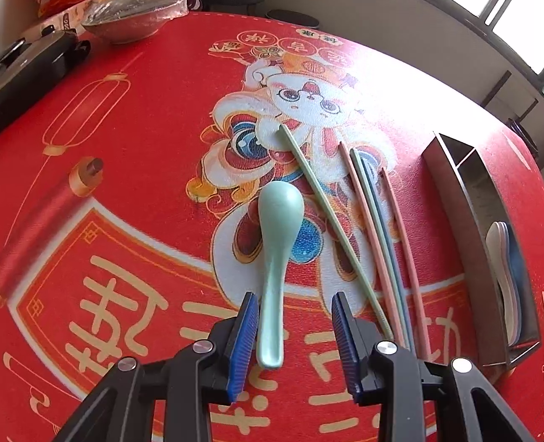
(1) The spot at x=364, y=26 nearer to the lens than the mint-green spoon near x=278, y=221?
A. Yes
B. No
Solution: B. No
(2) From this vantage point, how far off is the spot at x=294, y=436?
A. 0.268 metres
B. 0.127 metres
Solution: B. 0.127 metres
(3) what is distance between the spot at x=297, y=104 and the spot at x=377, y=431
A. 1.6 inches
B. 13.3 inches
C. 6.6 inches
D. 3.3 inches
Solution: B. 13.3 inches
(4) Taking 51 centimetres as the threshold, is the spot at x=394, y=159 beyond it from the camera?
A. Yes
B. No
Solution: B. No
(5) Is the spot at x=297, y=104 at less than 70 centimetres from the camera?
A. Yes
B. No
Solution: A. Yes
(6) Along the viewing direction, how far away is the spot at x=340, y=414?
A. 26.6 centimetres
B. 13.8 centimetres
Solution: B. 13.8 centimetres
